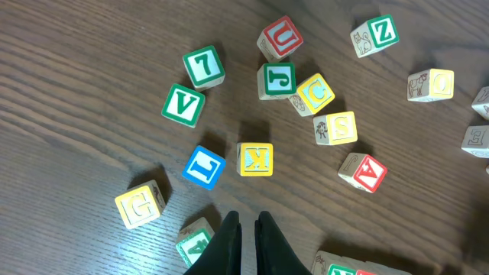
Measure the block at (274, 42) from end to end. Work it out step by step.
True size ~ 3.9 cm
Edge pixels: (261, 51), (296, 29)
Size in the image = sqrt((296 - 261)**2 + (51 - 29)**2) = 41 px
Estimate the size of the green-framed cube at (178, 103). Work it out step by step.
True size ~ 3.1 cm
Edge pixels: (166, 98), (200, 112)
Size in the image = sqrt((200 - 166)**2 + (112 - 98)**2) = 37 px
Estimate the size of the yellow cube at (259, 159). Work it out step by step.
True size ~ 3.2 cm
Edge pixels: (238, 159), (272, 159)
Size in the image = 272 - 238 = 34 px
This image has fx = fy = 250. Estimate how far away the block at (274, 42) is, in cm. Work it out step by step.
Distance from the camera = focal length * true size / size in the image = 250 * 3.9 / 41 = 23.8 cm
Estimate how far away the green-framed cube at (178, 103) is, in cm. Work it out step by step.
Distance from the camera = focal length * true size / size in the image = 250 * 3.1 / 37 = 20.9 cm
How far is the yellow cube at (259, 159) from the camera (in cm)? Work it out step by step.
Distance from the camera = focal length * true size / size in the image = 250 * 3.2 / 34 = 23.5 cm
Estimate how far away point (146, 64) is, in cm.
24.1
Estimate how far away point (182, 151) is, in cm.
24.6
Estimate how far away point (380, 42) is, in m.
0.248
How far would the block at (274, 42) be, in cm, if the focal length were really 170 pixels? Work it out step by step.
Distance from the camera = focal length * true size / size in the image = 170 * 3.9 / 41 = 16.2 cm
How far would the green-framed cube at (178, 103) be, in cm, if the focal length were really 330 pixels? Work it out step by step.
Distance from the camera = focal length * true size / size in the image = 330 * 3.1 / 37 = 27.6 cm
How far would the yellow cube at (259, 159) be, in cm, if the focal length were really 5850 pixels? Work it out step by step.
Distance from the camera = focal length * true size / size in the image = 5850 * 3.2 / 34 = 550.6 cm
